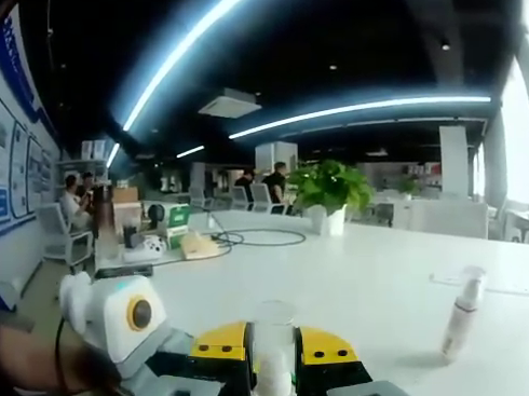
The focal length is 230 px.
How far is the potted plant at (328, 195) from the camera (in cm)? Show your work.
Physical span ~ 25.1 cm
Edges: (308, 209), (361, 174)
Span in pixels = sqrt((361 - 308)**2 + (209 - 174)**2) = 64 px
Depth = focal length * physical span / span in pixels = 230 * 25.1 / 64 = 90.2 cm
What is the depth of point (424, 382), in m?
0.167
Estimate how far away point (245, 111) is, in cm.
374.1
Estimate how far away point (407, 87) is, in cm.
272.9
